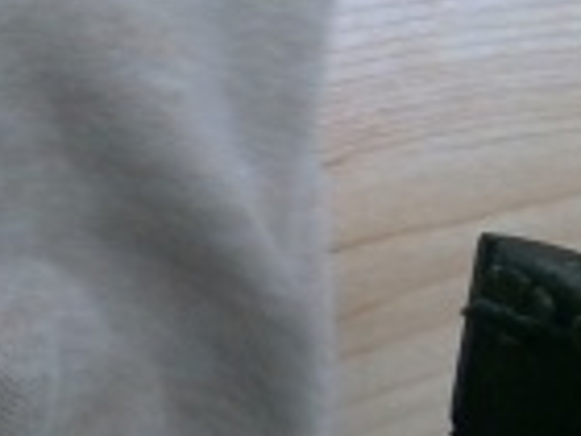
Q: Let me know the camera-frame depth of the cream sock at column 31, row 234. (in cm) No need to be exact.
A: 9 centimetres
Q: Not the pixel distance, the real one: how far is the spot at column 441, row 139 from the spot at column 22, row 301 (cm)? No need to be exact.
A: 8 centimetres
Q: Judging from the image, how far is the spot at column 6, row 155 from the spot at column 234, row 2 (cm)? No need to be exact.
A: 3 centimetres
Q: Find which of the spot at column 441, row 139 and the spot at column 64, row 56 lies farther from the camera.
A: the spot at column 441, row 139
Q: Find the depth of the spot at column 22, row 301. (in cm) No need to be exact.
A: 9 centimetres
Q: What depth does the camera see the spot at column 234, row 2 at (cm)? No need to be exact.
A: 9 centimetres
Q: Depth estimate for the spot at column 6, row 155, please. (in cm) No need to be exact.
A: 9 centimetres
